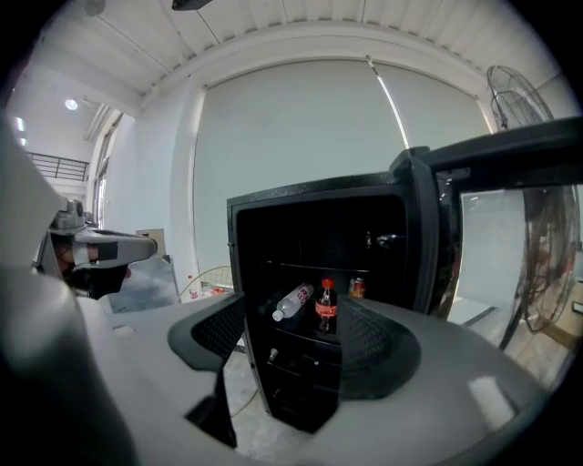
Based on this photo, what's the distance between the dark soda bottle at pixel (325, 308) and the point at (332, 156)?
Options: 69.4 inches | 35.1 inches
35.1 inches

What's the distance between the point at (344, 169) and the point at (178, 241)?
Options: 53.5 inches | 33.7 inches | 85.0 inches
53.5 inches

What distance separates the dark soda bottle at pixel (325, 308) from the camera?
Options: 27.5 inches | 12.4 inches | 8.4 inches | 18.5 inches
12.4 inches

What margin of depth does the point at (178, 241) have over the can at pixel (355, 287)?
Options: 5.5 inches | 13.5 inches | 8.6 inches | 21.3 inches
21.3 inches

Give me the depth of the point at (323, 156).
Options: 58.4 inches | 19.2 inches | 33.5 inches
33.5 inches

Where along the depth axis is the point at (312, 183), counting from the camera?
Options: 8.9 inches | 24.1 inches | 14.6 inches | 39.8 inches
8.9 inches

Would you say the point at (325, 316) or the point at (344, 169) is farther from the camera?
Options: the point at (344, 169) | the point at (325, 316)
the point at (344, 169)

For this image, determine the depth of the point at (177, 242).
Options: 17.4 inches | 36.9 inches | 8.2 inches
36.9 inches

